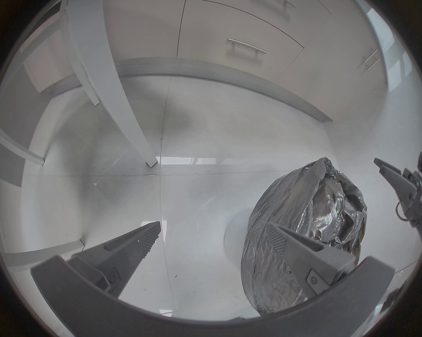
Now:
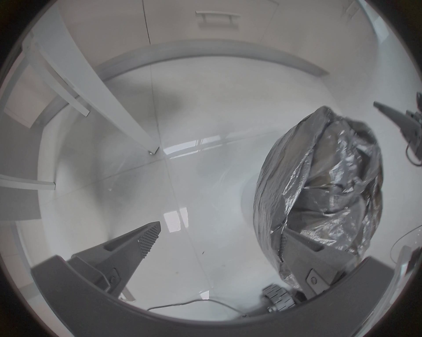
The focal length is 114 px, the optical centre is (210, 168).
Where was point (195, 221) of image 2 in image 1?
[175, 243]
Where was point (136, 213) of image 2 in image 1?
[117, 220]
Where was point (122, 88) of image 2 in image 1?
[138, 90]
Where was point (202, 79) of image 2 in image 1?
[215, 105]
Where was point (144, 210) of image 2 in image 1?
[127, 219]
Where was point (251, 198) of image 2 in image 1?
[235, 232]
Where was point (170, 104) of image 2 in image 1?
[179, 121]
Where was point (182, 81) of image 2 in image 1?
[196, 102]
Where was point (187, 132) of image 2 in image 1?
[188, 154]
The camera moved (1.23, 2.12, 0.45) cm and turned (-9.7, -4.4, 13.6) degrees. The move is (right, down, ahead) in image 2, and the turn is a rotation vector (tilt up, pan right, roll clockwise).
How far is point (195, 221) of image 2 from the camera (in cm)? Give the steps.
Match in image 1: (175, 243)
Lens distortion: too large to triangulate
Depth by eye ≈ 27.8 cm
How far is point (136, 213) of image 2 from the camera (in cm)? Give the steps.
Match in image 1: (117, 220)
Lens distortion: too large to triangulate
Depth by eye ≈ 26.0 cm
